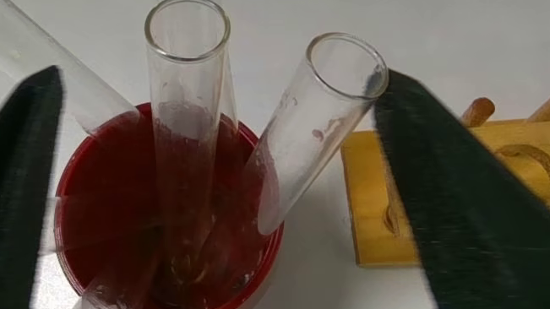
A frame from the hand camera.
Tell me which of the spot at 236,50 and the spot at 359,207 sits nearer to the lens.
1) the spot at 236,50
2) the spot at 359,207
2
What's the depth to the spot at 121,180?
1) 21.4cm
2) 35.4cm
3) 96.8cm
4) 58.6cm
1
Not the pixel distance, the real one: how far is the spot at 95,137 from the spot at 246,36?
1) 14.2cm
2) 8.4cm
1
